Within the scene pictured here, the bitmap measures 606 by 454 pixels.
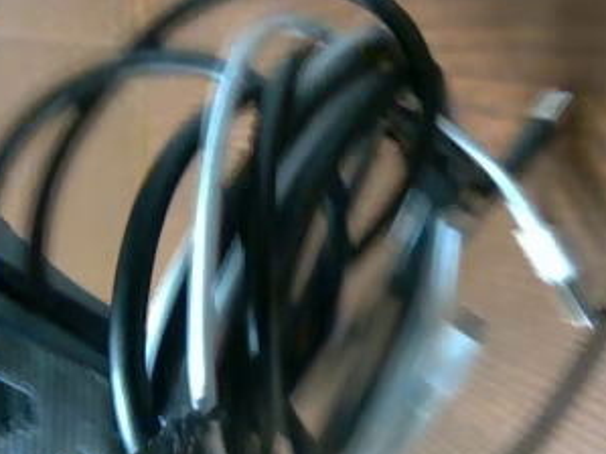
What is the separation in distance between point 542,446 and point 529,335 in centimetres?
4.0

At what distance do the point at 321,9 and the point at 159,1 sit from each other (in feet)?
1.505

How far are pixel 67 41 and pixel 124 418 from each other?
808 mm

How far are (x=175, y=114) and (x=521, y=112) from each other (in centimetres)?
55.0

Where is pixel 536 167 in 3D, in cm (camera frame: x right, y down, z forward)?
(8.4, -2.2, 22.7)

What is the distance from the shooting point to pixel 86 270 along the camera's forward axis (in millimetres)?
872

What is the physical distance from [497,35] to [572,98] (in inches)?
1.90

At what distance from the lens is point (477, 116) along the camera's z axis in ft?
0.843

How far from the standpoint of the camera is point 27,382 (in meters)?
0.114

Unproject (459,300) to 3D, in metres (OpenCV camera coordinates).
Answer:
(0.067, 0.031, 0.273)

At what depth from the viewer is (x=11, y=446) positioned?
0.375ft

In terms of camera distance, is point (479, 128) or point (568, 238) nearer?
point (568, 238)

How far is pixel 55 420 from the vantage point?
11.3cm

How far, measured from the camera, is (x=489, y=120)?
0.821 ft

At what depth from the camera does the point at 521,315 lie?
0.236 m

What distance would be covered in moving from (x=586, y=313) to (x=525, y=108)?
0.077 meters

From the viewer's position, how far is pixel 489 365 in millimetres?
255

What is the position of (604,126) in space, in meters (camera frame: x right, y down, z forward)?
(0.096, -0.032, 0.197)

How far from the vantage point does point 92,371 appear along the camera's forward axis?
0.372 ft
